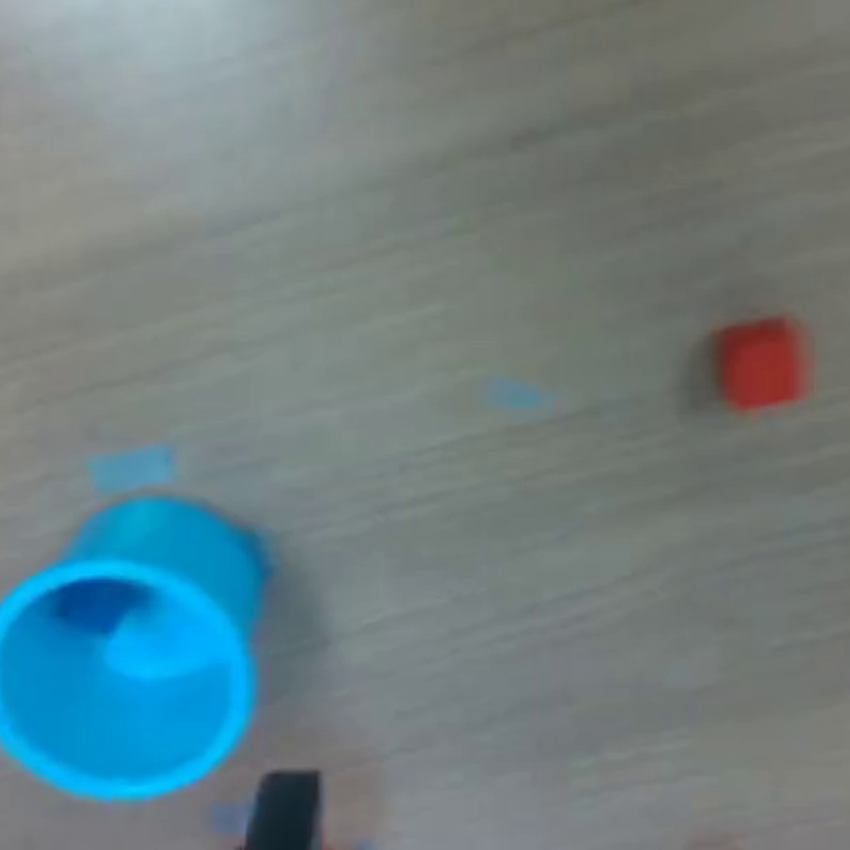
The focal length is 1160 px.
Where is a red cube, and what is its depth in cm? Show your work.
Location: (763, 355)
Endpoints: (756, 323), (772, 405)
Size in pixels = sqrt((772 - 756)**2 + (405 - 323)**2) = 84 px
Physical size ~ 3.2 cm
Depth = focal length * physical size / size in pixels = 1160 * 3.2 / 84 = 44.2 cm
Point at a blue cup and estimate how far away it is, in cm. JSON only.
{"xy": [115, 673], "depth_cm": 49.8}
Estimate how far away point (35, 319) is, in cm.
45.4
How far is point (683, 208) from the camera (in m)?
0.435
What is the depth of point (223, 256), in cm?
44.4
